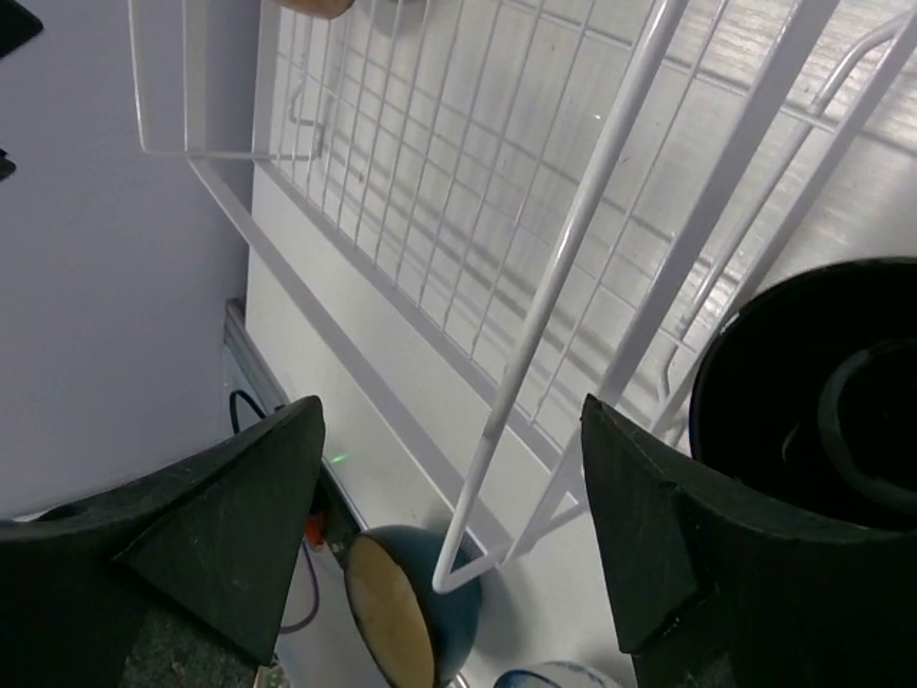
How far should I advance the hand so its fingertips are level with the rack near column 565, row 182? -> 17.0 centimetres
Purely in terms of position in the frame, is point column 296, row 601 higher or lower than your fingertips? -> lower
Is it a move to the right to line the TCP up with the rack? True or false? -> true
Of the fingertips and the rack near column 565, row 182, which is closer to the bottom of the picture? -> the fingertips
